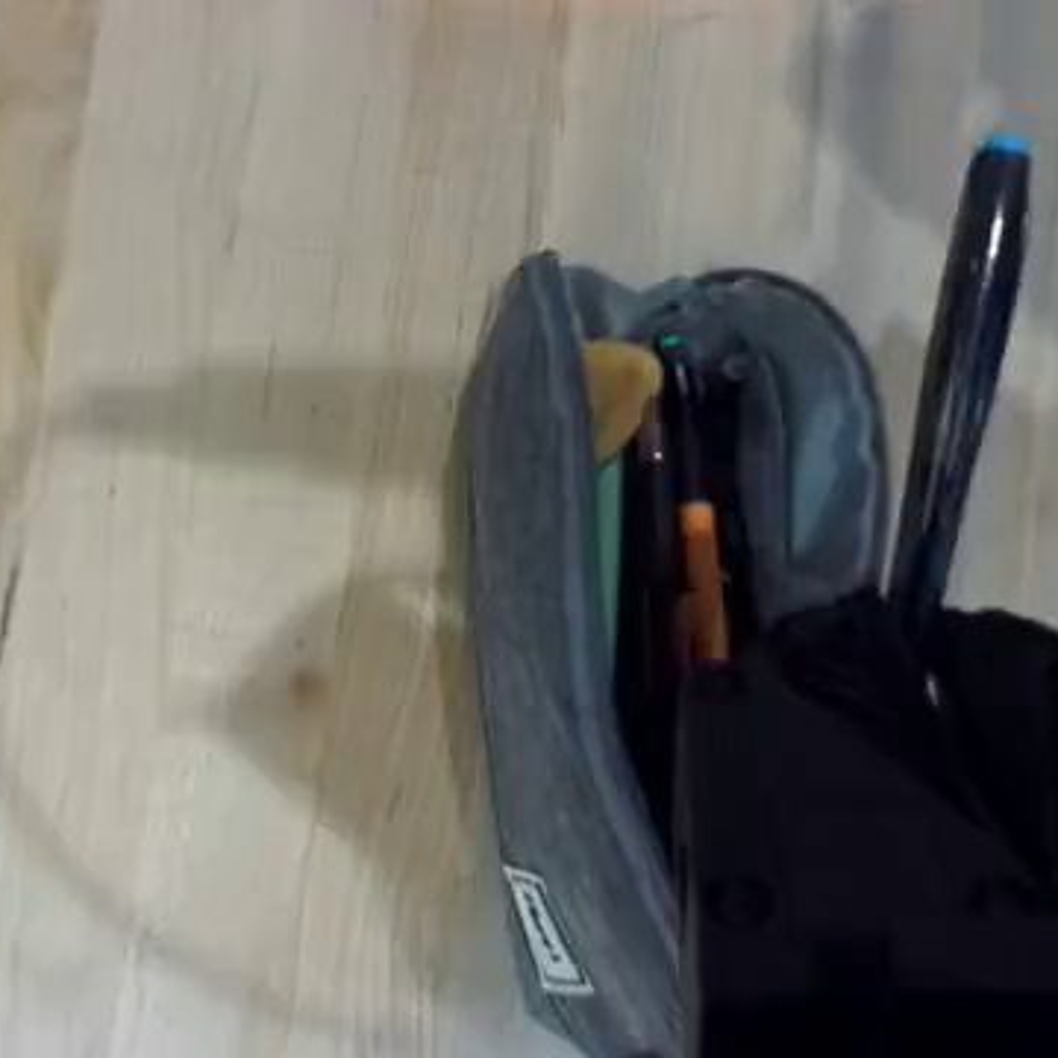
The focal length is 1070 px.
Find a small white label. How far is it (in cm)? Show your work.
Location: (562, 980)
Opposite edges: (511, 868), (571, 995)
Size in pixels = √((571 − 511)² + (995 − 868)²) = 140 px
Real size ≈ 3.8 cm
Depth = focal length × real size ÷ size in pixels = 1070 × 3.8 ÷ 140 = 29.0 cm
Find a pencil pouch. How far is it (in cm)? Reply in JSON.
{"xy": [583, 841], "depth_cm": 27.0}
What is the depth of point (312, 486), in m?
0.323
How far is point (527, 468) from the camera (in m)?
0.265
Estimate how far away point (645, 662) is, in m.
0.308
